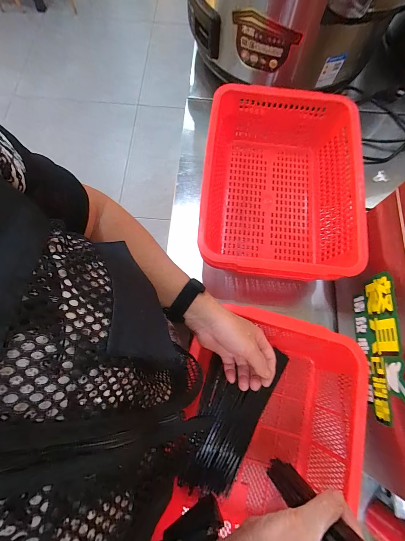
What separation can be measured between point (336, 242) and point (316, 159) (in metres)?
0.203

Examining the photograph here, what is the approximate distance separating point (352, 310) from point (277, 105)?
40.7cm

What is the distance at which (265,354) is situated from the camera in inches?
15.08

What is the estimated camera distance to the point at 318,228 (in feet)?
1.698

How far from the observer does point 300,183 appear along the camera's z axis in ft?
1.793

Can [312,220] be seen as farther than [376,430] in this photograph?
Yes

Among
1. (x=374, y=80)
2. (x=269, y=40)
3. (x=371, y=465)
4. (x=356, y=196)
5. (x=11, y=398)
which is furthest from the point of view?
(x=374, y=80)

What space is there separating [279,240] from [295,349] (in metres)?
0.205

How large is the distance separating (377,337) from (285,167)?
37.4 centimetres

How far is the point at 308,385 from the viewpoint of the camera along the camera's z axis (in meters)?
0.462

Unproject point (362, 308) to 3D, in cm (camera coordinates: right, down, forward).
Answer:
(26.2, 6.3, 42.8)

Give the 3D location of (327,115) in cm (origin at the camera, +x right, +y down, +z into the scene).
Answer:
(24.0, -29.8, 50.3)

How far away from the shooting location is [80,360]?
0.492ft

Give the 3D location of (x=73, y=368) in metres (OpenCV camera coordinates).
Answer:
(-0.072, 0.055, 0.146)

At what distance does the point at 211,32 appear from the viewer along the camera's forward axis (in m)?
0.557

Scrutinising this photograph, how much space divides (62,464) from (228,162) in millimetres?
544

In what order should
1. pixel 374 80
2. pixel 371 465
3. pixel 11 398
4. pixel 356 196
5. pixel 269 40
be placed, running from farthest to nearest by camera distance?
pixel 374 80 > pixel 269 40 > pixel 356 196 > pixel 371 465 > pixel 11 398

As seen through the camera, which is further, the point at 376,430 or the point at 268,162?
the point at 268,162

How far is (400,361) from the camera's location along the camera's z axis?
0.342 meters

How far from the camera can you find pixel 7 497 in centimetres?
11.3

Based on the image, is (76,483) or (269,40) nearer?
(76,483)

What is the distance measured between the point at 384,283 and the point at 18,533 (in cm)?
44.3

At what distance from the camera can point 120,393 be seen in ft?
0.570
